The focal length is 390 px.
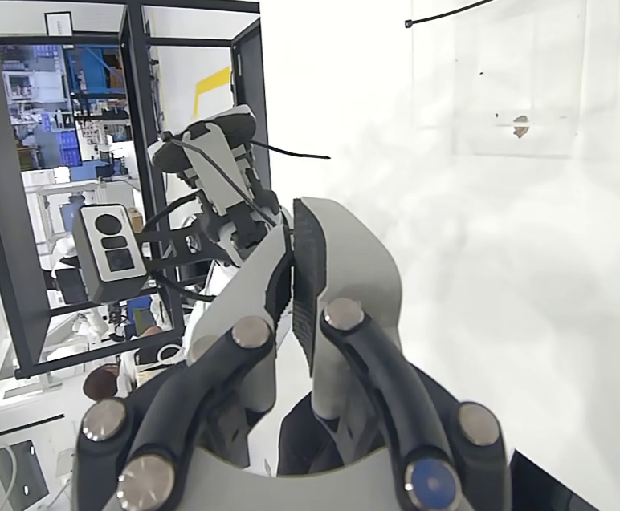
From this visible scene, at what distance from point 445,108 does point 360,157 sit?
123 millimetres

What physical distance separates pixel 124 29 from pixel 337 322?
1091mm

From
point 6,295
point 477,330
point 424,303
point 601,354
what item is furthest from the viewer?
point 6,295

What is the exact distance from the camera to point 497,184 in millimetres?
274

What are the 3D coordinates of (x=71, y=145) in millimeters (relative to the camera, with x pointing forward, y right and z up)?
(3765, -2440, 1082)

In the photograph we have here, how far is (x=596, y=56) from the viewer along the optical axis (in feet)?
0.644

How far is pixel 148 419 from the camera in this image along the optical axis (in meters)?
0.072

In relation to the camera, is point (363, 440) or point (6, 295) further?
point (6, 295)

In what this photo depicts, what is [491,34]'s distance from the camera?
246mm

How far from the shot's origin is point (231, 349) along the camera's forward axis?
83 mm

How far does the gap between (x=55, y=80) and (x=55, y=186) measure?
1.060 metres

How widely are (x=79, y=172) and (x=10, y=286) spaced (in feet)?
12.211

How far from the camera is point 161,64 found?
3574 millimetres

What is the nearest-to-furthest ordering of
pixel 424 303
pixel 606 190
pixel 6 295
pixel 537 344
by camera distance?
pixel 606 190 → pixel 537 344 → pixel 424 303 → pixel 6 295

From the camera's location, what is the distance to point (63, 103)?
3.584 meters

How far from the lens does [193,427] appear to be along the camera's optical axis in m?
0.072

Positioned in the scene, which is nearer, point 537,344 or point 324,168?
point 537,344

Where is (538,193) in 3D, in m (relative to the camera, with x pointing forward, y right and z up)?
(0.249, 0.149, 0.038)

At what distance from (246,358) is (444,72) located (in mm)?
288

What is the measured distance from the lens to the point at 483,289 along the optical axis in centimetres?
31.0

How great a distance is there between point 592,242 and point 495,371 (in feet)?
0.438

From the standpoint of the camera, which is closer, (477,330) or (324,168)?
(477,330)

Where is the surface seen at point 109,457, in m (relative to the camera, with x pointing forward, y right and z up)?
(0.069, -0.034, -0.034)
